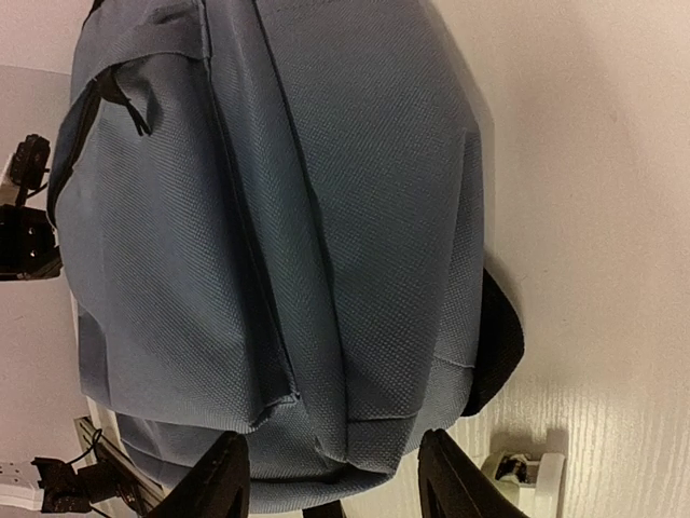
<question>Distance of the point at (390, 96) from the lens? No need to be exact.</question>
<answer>12 cm.</answer>
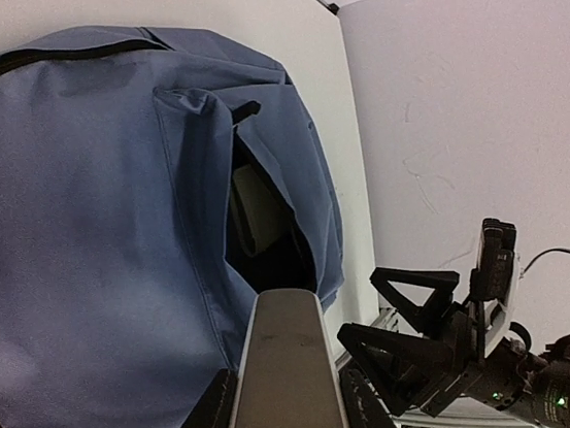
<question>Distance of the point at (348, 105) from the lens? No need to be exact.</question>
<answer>72 cm.</answer>
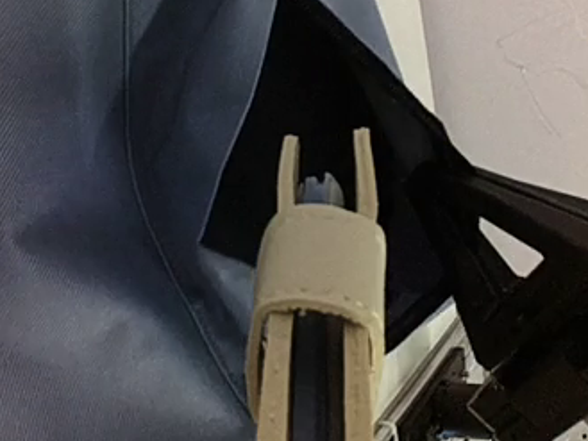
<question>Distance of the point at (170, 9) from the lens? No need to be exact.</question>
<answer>20 cm.</answer>
